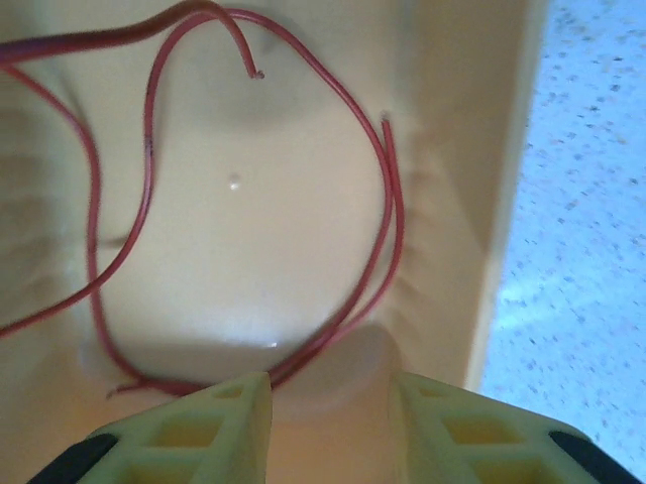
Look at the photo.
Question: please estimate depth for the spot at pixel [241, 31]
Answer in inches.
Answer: 5.7

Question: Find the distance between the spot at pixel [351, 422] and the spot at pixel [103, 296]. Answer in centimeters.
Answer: 12.2

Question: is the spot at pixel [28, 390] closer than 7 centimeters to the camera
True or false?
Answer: False

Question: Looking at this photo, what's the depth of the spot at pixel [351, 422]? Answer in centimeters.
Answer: 18.0

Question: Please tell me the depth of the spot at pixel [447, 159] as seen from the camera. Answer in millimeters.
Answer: 138

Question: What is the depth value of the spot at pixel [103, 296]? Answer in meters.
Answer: 0.165

